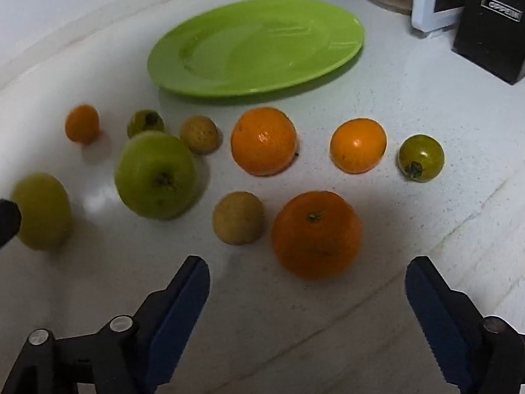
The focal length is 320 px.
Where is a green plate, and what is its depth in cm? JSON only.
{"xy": [264, 45], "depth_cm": 30.5}
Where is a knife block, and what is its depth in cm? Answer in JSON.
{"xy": [509, 31], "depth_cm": 23.3}
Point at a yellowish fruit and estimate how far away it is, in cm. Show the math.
Position in the image: (238, 218)
Opposite edges: (238, 192), (238, 245)
Span in pixels = 245 − 192 = 53 px
True span ≈ 2.7 cm
Depth = focal length × true span ÷ span in pixels = 320 × 2.7 ÷ 53 = 16.3 cm
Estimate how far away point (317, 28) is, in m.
0.319
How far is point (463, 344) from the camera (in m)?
0.065
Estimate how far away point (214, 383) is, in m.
0.118
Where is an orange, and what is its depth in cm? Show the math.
Position in the image: (315, 232)
Opposite edges: (286, 268), (347, 203)
Span in pixels = √((347 − 286)² + (268 − 203)²) = 89 px
True span ≈ 4.0 cm
Depth = focal length × true span ÷ span in pixels = 320 × 4.0 ÷ 89 = 14.4 cm
